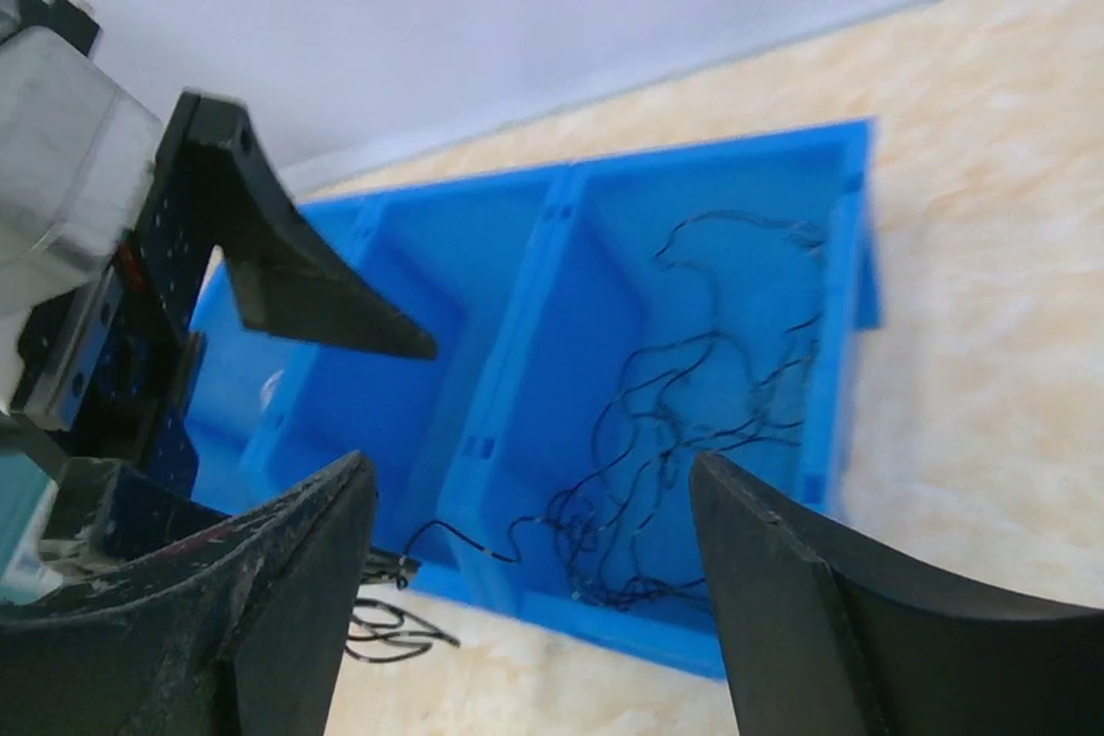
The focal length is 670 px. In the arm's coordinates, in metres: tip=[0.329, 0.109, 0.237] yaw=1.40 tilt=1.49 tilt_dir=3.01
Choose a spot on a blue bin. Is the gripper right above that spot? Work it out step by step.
Blue bin: at (641, 290)
Spot straight below the gripper: (761, 657)
Error right in the picture ~ -0.028 m
Error up in the picture ~ 0.211 m
Picture right, in the arm's axes = (cos(yaw), sin(yaw)) = (cos(1.40), sin(1.40)) = (0.170, 0.985)
Picture up, in the arm's axes = (-sin(yaw), cos(yaw)) = (-0.985, 0.170)
Move = error right * picture right + error up * picture up = -0.028 * (0.170, 0.985) + 0.211 * (-0.985, 0.170) = (-0.213, 0.008) m
Target = tip + move = (0.329, 0.109) + (-0.213, 0.008) = (0.116, 0.117) m
Distance to move = sqrt((-0.213)**2 + 0.008**2) = 0.213 m
Lined up (within 0.02 m)? 0.213 >= 0.02, so no
